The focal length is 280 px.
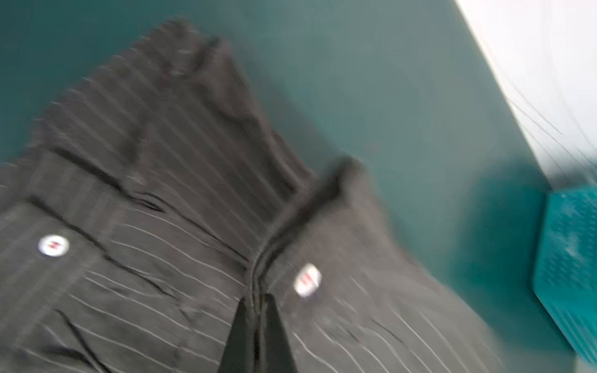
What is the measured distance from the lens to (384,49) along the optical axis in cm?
32.9

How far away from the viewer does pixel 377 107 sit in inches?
12.62

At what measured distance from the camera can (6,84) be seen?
0.128 m

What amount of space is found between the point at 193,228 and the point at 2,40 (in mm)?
150

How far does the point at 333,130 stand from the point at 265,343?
22.5 centimetres

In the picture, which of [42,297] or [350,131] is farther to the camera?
[350,131]

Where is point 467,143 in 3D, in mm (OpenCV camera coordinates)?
(234, -60, 439)

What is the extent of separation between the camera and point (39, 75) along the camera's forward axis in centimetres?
13.7

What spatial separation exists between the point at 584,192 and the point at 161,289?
69.8 cm

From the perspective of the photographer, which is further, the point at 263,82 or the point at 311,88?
the point at 311,88

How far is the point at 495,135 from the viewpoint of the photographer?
0.495 meters

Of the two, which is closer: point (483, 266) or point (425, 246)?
point (425, 246)

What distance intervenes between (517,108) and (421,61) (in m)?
0.272

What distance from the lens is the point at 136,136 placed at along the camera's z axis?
161mm

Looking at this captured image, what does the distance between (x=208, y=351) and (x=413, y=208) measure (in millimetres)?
268

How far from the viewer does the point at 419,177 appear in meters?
0.367

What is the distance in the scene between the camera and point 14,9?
12.8 centimetres

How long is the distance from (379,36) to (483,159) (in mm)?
259

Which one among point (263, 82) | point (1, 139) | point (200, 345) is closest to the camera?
point (1, 139)

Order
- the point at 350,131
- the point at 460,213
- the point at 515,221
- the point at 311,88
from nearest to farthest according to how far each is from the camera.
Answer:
1. the point at 311,88
2. the point at 350,131
3. the point at 460,213
4. the point at 515,221

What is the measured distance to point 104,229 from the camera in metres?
0.153

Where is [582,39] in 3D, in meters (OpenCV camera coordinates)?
(0.371, -0.186, 0.423)

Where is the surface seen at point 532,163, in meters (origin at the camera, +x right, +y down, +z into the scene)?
(0.416, -0.044, 0.582)
